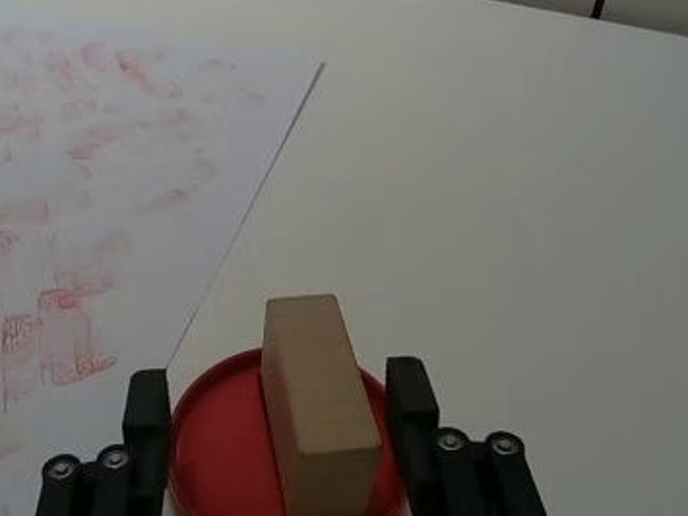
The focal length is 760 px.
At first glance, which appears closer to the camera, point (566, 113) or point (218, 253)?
point (218, 253)

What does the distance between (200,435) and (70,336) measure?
0.185ft

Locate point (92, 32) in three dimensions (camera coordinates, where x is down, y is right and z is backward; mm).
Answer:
(-115, -128, -369)

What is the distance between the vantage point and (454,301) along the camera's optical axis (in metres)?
0.26

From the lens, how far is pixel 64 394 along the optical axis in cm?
21.0

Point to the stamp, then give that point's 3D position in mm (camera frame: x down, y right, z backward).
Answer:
[322, 406], at (33, -5, -174)

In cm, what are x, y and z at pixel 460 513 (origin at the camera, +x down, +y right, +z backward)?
(4.4, 2.0, -14.0)

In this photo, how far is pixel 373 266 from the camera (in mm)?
263

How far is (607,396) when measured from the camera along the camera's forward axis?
23.3 centimetres

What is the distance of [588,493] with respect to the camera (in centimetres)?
20.8

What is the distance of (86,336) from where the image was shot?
0.741ft

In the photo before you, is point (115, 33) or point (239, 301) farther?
point (115, 33)

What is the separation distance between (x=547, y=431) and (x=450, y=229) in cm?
8.6

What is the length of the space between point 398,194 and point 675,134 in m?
0.14

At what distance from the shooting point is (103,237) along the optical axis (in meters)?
0.26

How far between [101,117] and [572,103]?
0.702ft

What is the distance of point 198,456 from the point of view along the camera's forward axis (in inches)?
7.65

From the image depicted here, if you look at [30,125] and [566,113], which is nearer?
[30,125]
